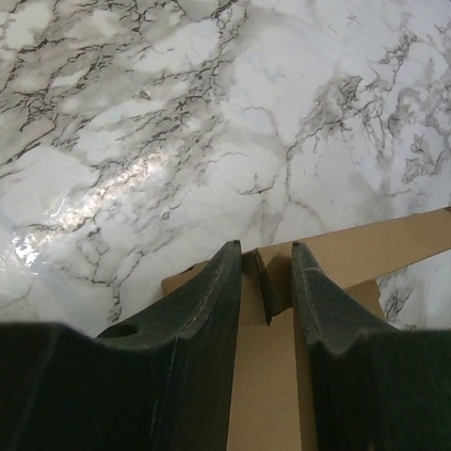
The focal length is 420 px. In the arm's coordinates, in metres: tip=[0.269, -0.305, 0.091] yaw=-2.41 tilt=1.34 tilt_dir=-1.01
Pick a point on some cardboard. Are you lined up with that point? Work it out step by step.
Cardboard: pixel (272, 402)
Where the gripper would land, going straight down: (265, 252)
Error right in the picture ≈ 0.059 m
Error up in the picture ≈ -0.052 m
Picture right, in the arm's axes = (cos(yaw), sin(yaw)) = (cos(-2.41), sin(-2.41)) = (-0.744, -0.668)
Picture up, in the arm's axes = (-sin(yaw), cos(yaw)) = (0.668, -0.744)
Move = error right · picture right + error up · picture up = 0.059 · (-0.744, -0.668) + (-0.052) · (0.668, -0.744) = (-0.079, -0.001) m
New position = tip + move = (0.269, -0.305) + (-0.079, -0.001) = (0.190, -0.306) m
Distance to move = √((-0.079)² + (-0.001)²) = 0.079 m
Lined up (within 0.02 m)? 0.079 ≥ 0.02, so no
